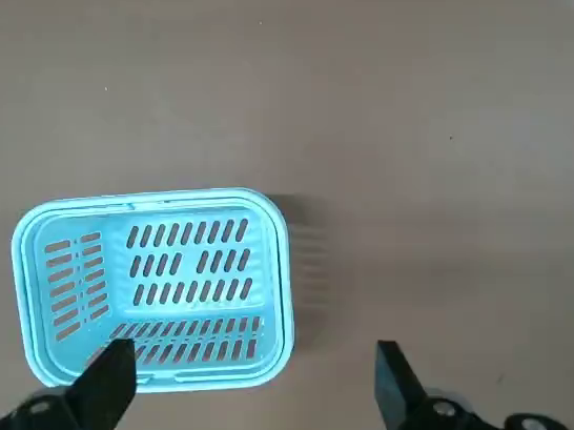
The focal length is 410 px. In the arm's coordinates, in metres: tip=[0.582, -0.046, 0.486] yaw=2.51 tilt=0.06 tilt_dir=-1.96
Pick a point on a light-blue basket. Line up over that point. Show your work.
Light-blue basket: at (151, 203)
Where the gripper would land: (280, 241)
Offset right in the picture ≈ -0.148 m
Offset up in the picture ≈ 0.043 m
Picture right, in the arm's axes = (cos(yaw), sin(yaw)) = (cos(2.51), sin(2.51)) = (-0.807, 0.590)
Picture up, in the arm's axes = (-sin(yaw), cos(yaw)) = (-0.590, -0.807)
Move = offset right * picture right + offset up * picture up = -0.148 * (-0.807, 0.590) + 0.043 * (-0.590, -0.807) = (0.094, -0.122) m
Goal = tip + move = (0.582, -0.046) + (0.094, -0.122) = (0.676, -0.168) m
Distance to move = sqrt(0.094^2 + (-0.122)^2) = 0.154 m
Lined up before moving (within 0.02 m)? 0.154 >= 0.02, so no
